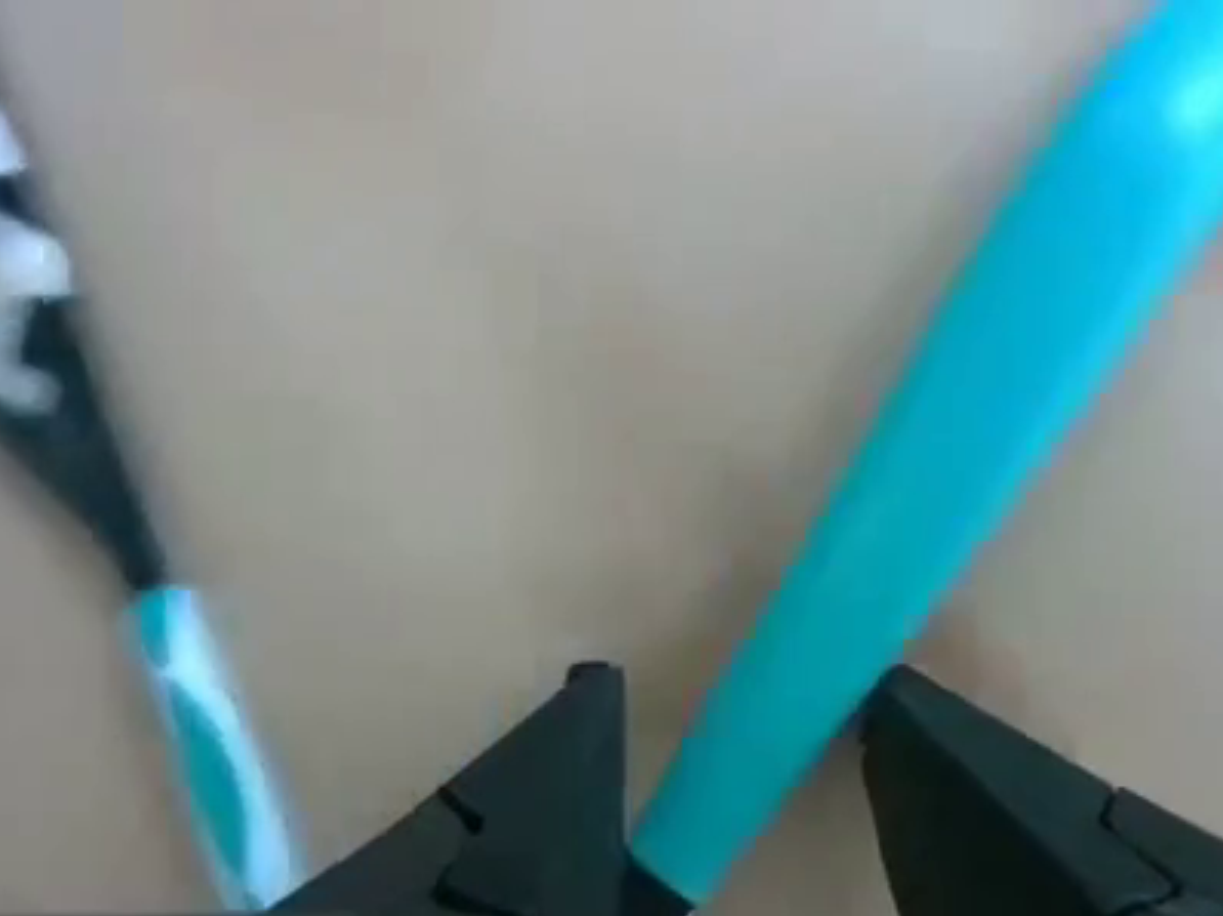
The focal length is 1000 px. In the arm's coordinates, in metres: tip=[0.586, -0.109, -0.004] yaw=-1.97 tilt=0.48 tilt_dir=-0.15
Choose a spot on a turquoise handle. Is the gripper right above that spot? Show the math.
Turquoise handle: pixel (990, 401)
Spot straight below the gripper: (773, 721)
Gap right in the image ≈ 0.022 m
Gap up in the image ≈ 0.031 m
Image right, in the arm's axes = (cos(yaw), sin(yaw)) = (cos(-1.97), sin(-1.97)) = (-0.389, -0.921)
Image up, in the arm's axes = (-sin(yaw), cos(yaw)) = (0.921, -0.389)
Move = gap right × image right + gap up × image up = 0.022 × (-0.389, -0.921) + 0.031 × (0.921, -0.389) = (0.020, -0.032) m
Goal = tip + move = (0.586, -0.109) + (0.020, -0.032) = (0.606, -0.141) m
Length of the move = √(0.020² + (-0.032)²) = 0.038 m
Lined up (within 0.02 m)? 0.038 ≥ 0.02, so no
